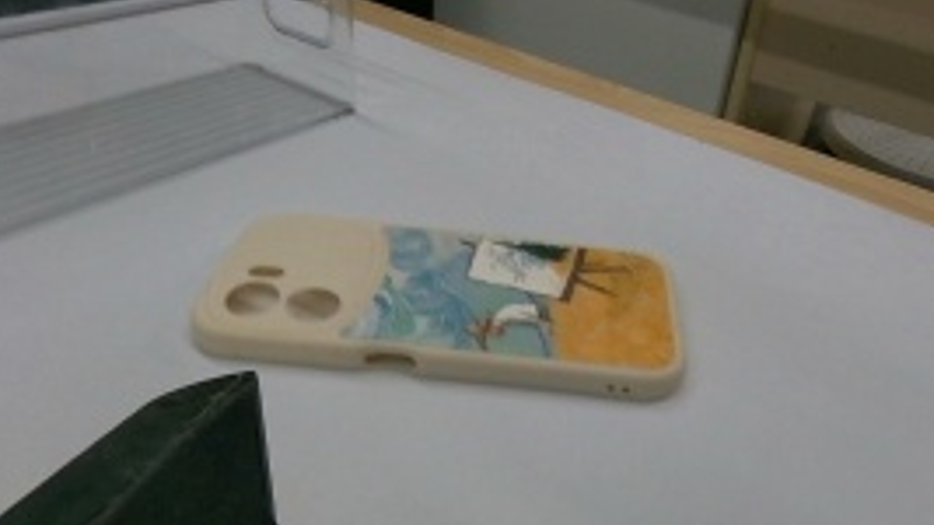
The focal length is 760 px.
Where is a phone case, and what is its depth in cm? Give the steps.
Position in the image: (337, 292)
Endpoints: (211, 280), (677, 327)
Size in pixels = √((677 - 211)² + (327 - 280)²) = 468 px
True size ≈ 16.4 cm
Distance from the camera = focal length × true size / size in pixels = 760 × 16.4 / 468 = 26.6 cm
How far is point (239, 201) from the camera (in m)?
0.332
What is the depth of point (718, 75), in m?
1.463
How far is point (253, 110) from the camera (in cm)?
37.3
